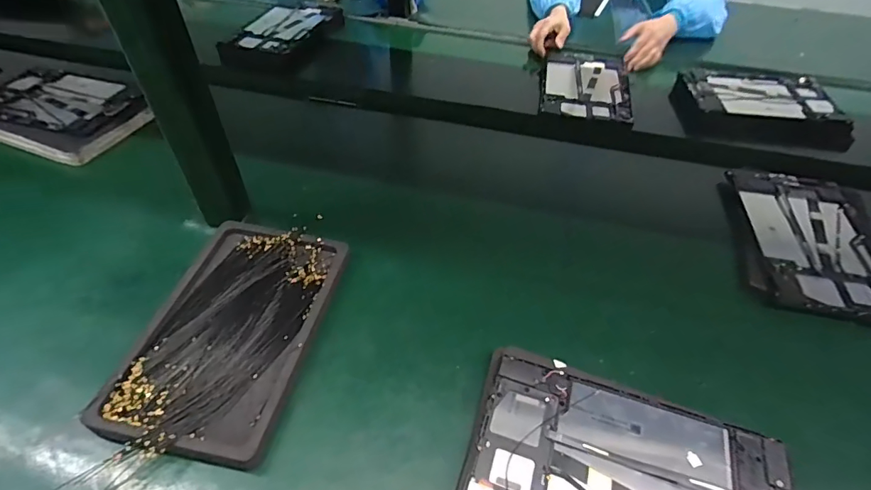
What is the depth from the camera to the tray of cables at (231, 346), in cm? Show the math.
Edges: (265, 226), (167, 453)
Physical size across the line of sight ≈ 25.0 cm
Size in the image = √((265 − 167)² + (453 − 226)²) = 247 px
Focal length ≈ 460 px
Distance from the camera = focal length × physical size / size in the image = 460 × 25.0 / 247 = 46.6 cm
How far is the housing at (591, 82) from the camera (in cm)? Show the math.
Edges: (539, 80), (630, 91)
Physical size across the line of sight ≈ 17.2 cm
Size in the image = √((630 − 539)² + (91 − 80)²) = 92 px
Distance from the camera = focal length × physical size / size in the image = 460 × 17.2 / 92 = 86.0 cm
